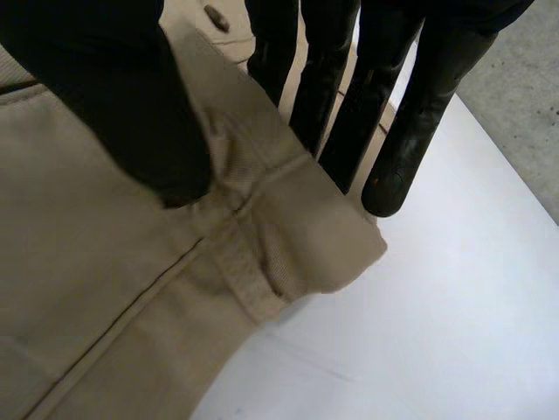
Operator: Using depth, how far is point x=226, y=363 from point x=362, y=363? Reply in plain English.
Robot: The 3D distance between point x=226, y=363 and point x=362, y=363 comes to 6.5 cm.
Operator: Determine whether point x=226, y=363 or point x=480, y=253 is closer to the camera. Reply in plain English.
Robot: In the depth comparison of point x=226, y=363 and point x=480, y=253, the closer one is point x=226, y=363.
Operator: What's the camera depth reading for point x=31, y=343? Reply in plain English.
Robot: The camera depth at point x=31, y=343 is 8.8 cm.
Operator: which one closer to camera, point x=362, y=363 or point x=106, y=325? Reply in plain English.
Robot: Between point x=362, y=363 and point x=106, y=325, the one closer to the camera is point x=106, y=325.
Operator: What's the z-distance of point x=481, y=185 from the camera? Reply in plain English.
Robot: From the lens, point x=481, y=185 is about 35.6 cm away.
Operator: How far is point x=145, y=208 from where the picture was taken? Reply in plain English.
Robot: The range from the camera to point x=145, y=208 is 12.0 cm.
